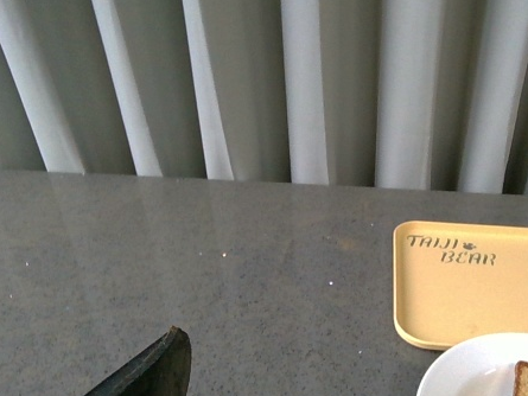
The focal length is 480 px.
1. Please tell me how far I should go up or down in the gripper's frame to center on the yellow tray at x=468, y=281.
It's 9 in down.
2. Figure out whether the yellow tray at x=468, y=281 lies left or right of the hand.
Right, that's it.
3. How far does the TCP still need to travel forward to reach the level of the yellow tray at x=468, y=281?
14 in.
